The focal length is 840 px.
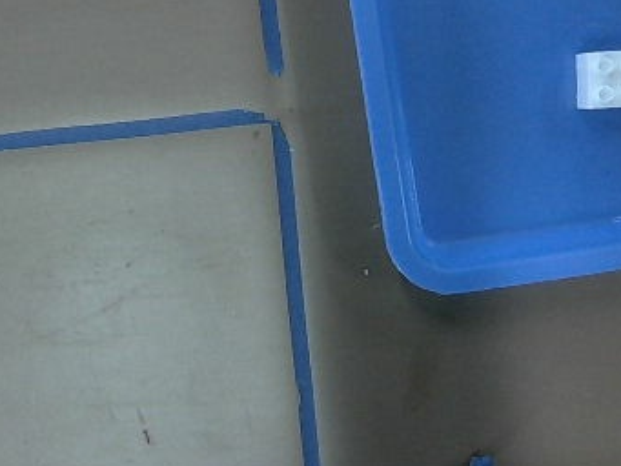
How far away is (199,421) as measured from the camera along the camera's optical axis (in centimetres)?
53.5

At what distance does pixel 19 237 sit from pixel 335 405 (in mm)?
223

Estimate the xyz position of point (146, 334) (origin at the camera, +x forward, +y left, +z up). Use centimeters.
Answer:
(52.5, 10.2, -6.3)

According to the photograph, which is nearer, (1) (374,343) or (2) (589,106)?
(2) (589,106)

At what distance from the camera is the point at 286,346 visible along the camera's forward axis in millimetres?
530

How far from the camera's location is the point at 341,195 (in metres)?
0.52

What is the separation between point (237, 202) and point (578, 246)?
0.654 feet

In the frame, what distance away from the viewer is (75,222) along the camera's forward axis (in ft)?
1.68

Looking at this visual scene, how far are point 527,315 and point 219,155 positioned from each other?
211 mm

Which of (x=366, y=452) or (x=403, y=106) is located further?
(x=366, y=452)

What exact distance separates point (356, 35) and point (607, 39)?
0.499 feet

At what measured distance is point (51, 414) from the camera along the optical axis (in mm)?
530

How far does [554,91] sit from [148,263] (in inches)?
10.41

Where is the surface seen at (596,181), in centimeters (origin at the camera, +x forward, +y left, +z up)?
(52.1, -16.9, 3.1)

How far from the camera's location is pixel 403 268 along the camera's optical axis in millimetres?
493

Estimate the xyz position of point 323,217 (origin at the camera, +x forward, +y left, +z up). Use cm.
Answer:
(51.9, -0.7, 1.0)

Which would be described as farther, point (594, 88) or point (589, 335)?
point (589, 335)

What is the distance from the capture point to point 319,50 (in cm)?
50.3

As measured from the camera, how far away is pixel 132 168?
50.9cm

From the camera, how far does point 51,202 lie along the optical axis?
510 mm

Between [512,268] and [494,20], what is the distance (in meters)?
0.14
